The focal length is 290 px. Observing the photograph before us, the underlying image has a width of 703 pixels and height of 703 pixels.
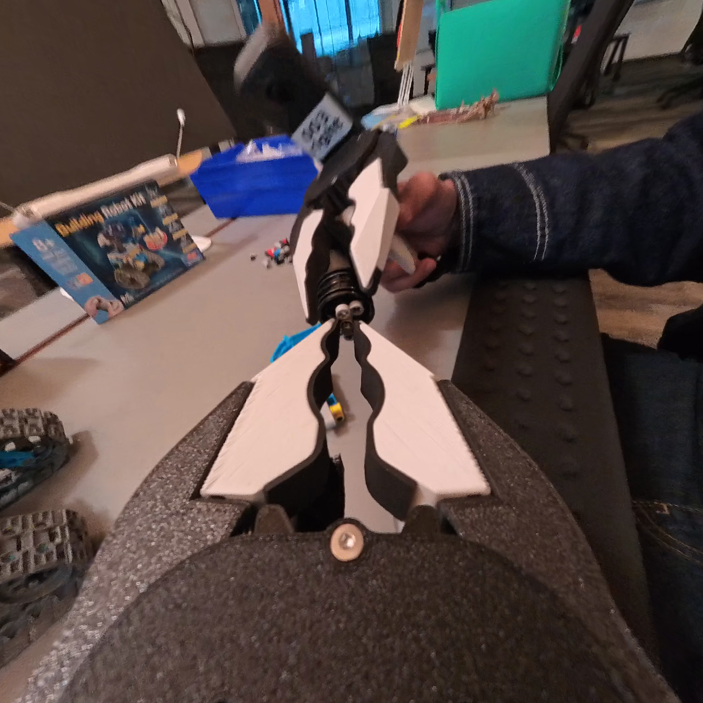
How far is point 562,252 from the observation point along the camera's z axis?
0.267 meters

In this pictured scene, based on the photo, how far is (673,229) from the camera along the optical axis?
252 mm

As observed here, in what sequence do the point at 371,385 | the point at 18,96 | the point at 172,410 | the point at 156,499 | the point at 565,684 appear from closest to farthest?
the point at 565,684, the point at 156,499, the point at 371,385, the point at 172,410, the point at 18,96

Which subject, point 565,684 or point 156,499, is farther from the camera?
point 156,499

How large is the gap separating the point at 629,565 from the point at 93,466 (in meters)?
0.350

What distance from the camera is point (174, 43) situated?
45.0 cm

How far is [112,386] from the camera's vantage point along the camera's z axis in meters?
0.306

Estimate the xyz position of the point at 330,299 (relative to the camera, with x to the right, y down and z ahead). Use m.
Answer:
(-0.011, -0.026, 0.149)

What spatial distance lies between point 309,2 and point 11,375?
7145 millimetres

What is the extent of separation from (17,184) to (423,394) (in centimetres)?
51.8

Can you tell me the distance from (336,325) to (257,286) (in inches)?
12.37

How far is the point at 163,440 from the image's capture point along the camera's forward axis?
24.7cm

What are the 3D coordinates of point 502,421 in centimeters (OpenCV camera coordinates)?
(9.6, 4.5, 18.7)

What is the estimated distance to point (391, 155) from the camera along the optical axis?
0.178m

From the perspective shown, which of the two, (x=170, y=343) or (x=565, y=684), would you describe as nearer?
(x=565, y=684)

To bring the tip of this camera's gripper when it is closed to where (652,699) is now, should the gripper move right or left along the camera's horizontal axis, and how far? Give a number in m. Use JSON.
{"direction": "right", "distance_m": 0.040}

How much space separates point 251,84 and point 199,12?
5.618m

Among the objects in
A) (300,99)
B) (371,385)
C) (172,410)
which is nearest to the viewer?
(371,385)

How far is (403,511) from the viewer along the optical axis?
0.237ft

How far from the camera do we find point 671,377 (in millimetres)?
294

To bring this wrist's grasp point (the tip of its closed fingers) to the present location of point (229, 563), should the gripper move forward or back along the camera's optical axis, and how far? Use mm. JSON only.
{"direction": "back", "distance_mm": 104}

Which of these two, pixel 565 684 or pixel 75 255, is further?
pixel 75 255

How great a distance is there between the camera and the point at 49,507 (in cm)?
22.0

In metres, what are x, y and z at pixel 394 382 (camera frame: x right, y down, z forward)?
(0.014, 0.010, 0.095)

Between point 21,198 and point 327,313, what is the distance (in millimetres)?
442

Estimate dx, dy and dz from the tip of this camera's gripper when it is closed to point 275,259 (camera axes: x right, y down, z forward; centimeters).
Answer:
(-11.4, -12.4, 28.8)

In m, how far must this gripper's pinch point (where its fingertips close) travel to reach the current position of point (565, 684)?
0.131
